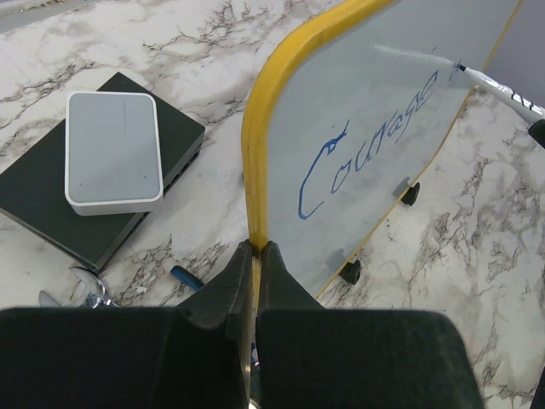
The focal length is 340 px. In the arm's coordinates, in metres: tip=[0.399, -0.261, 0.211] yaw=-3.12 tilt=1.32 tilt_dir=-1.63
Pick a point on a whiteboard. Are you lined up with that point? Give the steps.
Whiteboard: pixel (366, 110)
Going straight down, the gripper lands at: (260, 250)
Gap right in the picture: about 0.038 m
Gap up in the picture: about 0.057 m
Picture right, in the arm's axes = (cos(yaw), sin(yaw)) = (cos(-3.12), sin(-3.12)) = (-1.000, -0.022)
Picture up, in the arm's axes = (-sin(yaw), cos(yaw)) = (0.022, -1.000)
Move = gap right * picture right + gap up * picture up = 0.038 * (-1.000, -0.022) + 0.057 * (0.022, -1.000) = (-0.037, -0.058) m
Goal = tip + move = (0.399, -0.261) + (-0.037, -0.058) = (0.362, -0.319) m
Length of the move = sqrt((-0.037)^2 + (-0.058)^2) = 0.069 m
Lined up (within 0.02 m)? 0.069 >= 0.02, so no
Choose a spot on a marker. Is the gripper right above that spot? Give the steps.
Marker: pixel (513, 100)
Going straight down, the gripper lands at: (260, 250)
Gap right in the picture: about 0.183 m
Gap up in the picture: about 0.124 m
Picture right, in the arm's axes = (cos(yaw), sin(yaw)) = (cos(-3.12), sin(-3.12)) = (-1.000, -0.022)
Picture up, in the arm's axes = (-sin(yaw), cos(yaw)) = (0.022, -1.000)
Move = gap right * picture right + gap up * picture up = 0.183 * (-1.000, -0.022) + 0.124 * (0.022, -1.000) = (-0.180, -0.128) m
Goal = tip + move = (0.399, -0.261) + (-0.180, -0.128) = (0.219, -0.389) m
Length of the move = sqrt((-0.180)^2 + (-0.128)^2) = 0.221 m
Lined up (within 0.02 m)? 0.221 >= 0.02, so no
